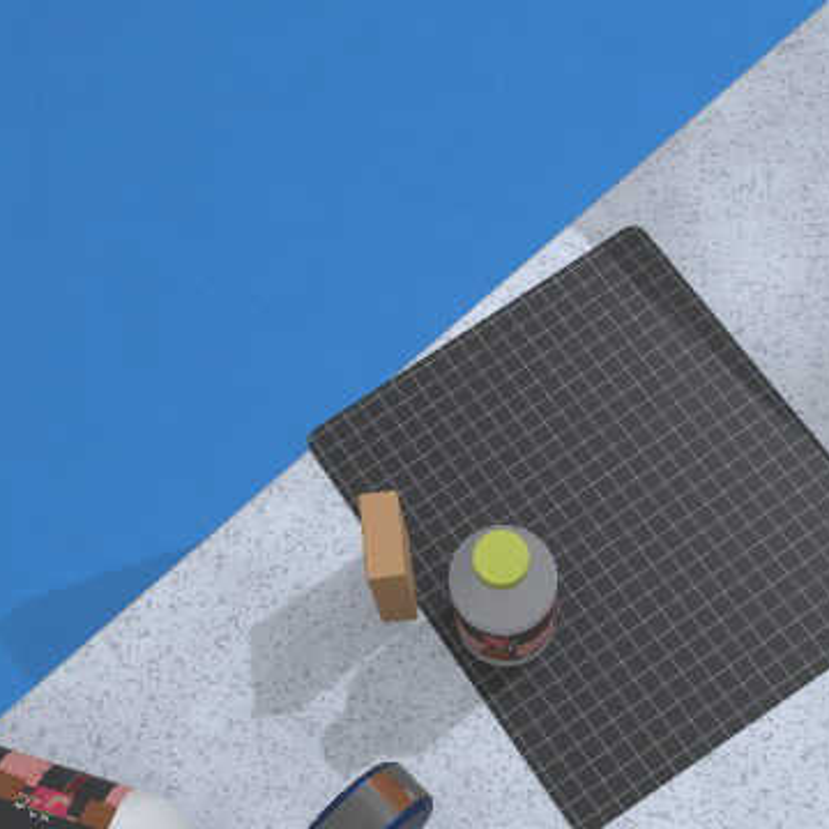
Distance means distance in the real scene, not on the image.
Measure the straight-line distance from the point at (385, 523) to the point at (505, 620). 9 centimeters.
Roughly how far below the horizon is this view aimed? 69°.
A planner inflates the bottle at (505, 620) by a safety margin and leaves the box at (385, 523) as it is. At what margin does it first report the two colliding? 2 centimeters.
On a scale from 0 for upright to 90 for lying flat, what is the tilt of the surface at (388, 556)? 90°.
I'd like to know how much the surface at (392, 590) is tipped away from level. 90°.
